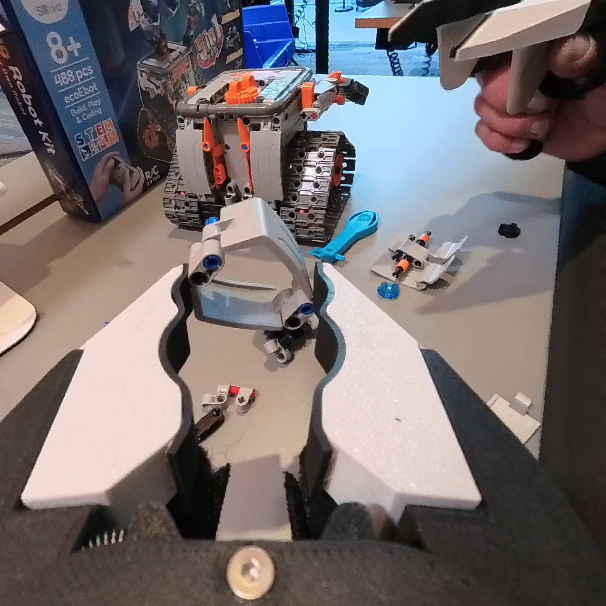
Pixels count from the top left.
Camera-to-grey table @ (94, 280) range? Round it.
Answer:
The grey table @ (94, 280) is at a depth of 0.32m.
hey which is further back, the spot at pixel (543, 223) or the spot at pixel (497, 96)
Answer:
Looking at the spot at pixel (543, 223) and the spot at pixel (497, 96), the one further back is the spot at pixel (543, 223).
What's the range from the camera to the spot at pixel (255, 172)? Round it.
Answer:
Along the camera's viewing axis, the spot at pixel (255, 172) is 0.29m out.
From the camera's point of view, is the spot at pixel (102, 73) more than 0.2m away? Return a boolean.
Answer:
true
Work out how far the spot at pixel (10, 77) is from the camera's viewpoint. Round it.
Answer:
The spot at pixel (10, 77) is at a depth of 0.29m.
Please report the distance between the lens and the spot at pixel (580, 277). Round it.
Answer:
Relative to the camera, the spot at pixel (580, 277) sits at a depth of 0.28m.
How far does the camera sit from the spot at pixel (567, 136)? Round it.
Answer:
Relative to the camera, the spot at pixel (567, 136) sits at a depth of 0.31m.
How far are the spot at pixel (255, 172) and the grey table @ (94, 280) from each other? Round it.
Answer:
As the crow flies, the spot at pixel (255, 172) to the grey table @ (94, 280) is 0.17m.
